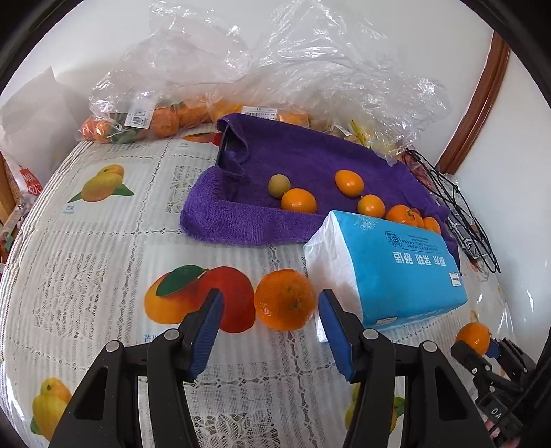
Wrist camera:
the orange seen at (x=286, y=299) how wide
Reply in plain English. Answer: The real width of the orange seen at (x=286, y=299) is roughly 0.04 meters.
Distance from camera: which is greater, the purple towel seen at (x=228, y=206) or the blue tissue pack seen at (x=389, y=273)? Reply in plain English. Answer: Seen from the camera, of the purple towel seen at (x=228, y=206) and the blue tissue pack seen at (x=389, y=273) the further one is the purple towel.
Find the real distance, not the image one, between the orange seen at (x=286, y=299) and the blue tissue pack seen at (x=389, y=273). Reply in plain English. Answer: The estimated distance from the blue tissue pack seen at (x=389, y=273) to the orange seen at (x=286, y=299) is 0.07 meters.
